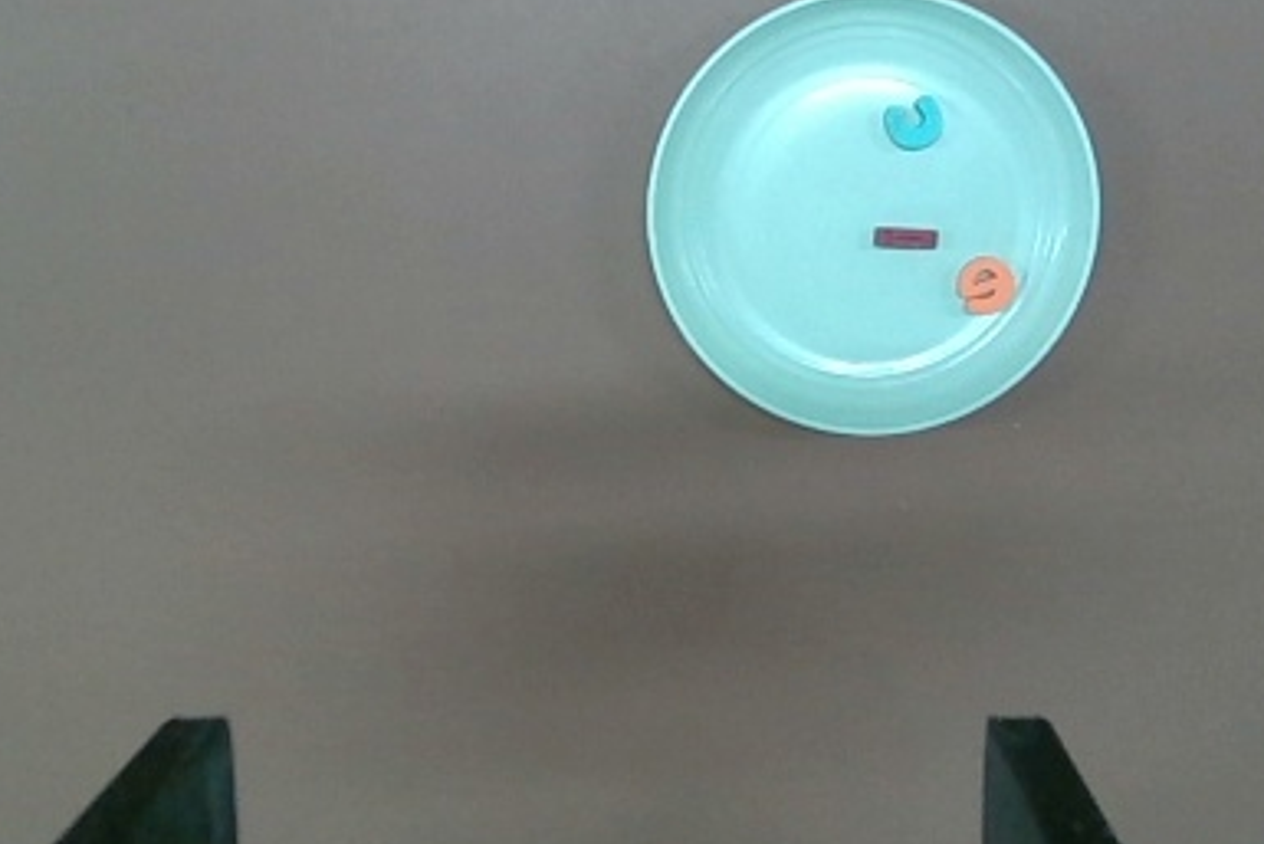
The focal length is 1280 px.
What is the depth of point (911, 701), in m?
0.608
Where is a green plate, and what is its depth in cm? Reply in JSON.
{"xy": [848, 333], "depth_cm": 58.2}
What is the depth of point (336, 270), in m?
0.595
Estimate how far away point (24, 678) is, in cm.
62.5
